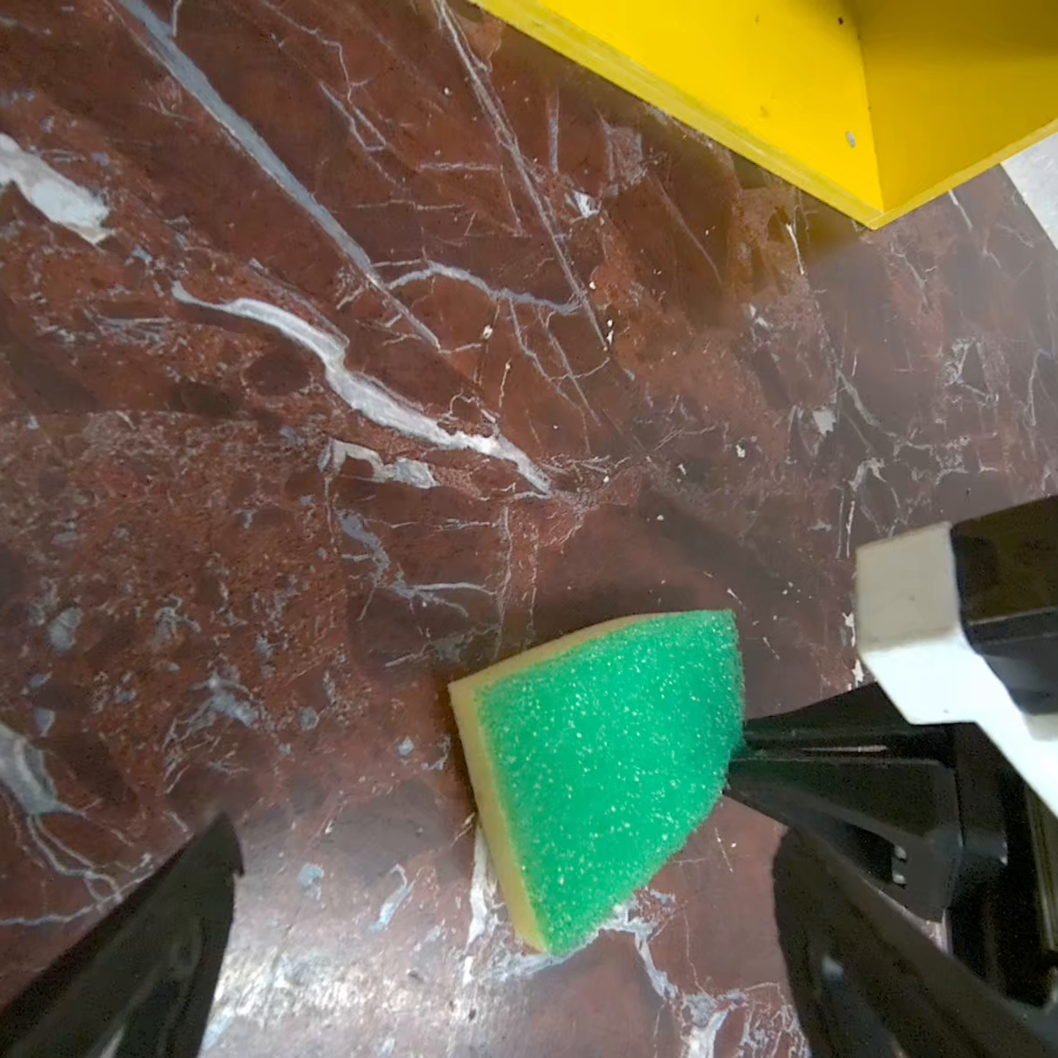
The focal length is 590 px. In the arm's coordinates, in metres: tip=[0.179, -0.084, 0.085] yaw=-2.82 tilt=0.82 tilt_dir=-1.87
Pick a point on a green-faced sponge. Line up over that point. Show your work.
Green-faced sponge: pixel (596, 725)
Spot straight below the gripper: (334, 774)
Gap right in the picture ≈ 0.069 m
Gap up in the picture ≈ 0.010 m
Picture right, in the arm's axes = (cos(yaw), sin(yaw)) = (cos(-2.82), sin(-2.82)) = (-0.949, -0.316)
Picture up, in the arm's axes = (-sin(yaw), cos(yaw)) = (0.316, -0.949)
Move = gap right × picture right + gap up × picture up = 0.069 × (-0.949, -0.316) + 0.010 × (0.316, -0.949) = (-0.062, -0.031) m
Goal = tip + move = (0.179, -0.084) + (-0.062, -0.031) = (0.117, -0.115) m
Distance to move = √((-0.062)² + (-0.031)²) = 0.069 m
Already lined up (within 0.02 m)? 0.069 ≥ 0.02, so no
